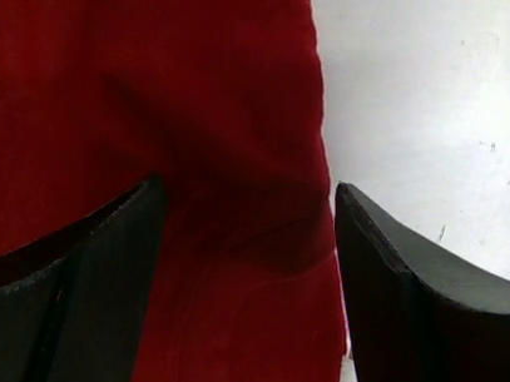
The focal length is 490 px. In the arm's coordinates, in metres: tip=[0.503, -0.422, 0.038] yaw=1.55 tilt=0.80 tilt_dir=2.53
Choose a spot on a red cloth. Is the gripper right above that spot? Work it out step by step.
Red cloth: at (89, 16)
Where the gripper would land: (234, 182)
Gap right in the picture ≈ -0.039 m
Gap up in the picture ≈ 0.051 m
Picture right, in the arm's axes = (cos(yaw), sin(yaw)) = (cos(1.55), sin(1.55)) = (0.021, 1.000)
Picture up, in the arm's axes = (-sin(yaw), cos(yaw)) = (-1.000, 0.021)
Move = gap right × picture right + gap up × picture up = -0.039 × (0.021, 1.000) + 0.051 × (-1.000, 0.021) = (-0.052, -0.038) m
New position = tip + move = (0.503, -0.422) + (-0.052, -0.038) = (0.451, -0.460) m
Length of the move = √((-0.052)² + (-0.038)²) = 0.064 m
Lined up (within 0.02 m)? 0.064 ≥ 0.02, so no
